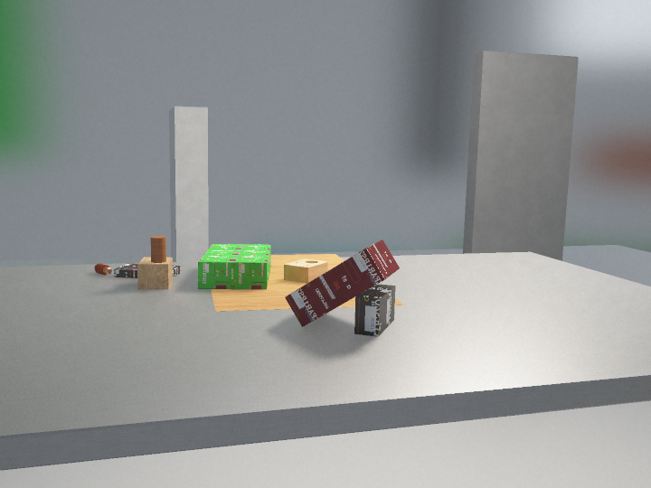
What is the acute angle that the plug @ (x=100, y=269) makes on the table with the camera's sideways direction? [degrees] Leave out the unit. 42
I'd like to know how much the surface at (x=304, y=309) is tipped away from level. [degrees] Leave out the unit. 90
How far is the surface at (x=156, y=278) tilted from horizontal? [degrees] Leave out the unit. 90
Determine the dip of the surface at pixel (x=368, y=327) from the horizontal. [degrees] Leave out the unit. 90
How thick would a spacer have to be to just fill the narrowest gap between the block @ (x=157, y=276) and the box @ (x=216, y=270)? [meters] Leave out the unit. 0.047
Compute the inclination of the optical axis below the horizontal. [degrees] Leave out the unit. 9
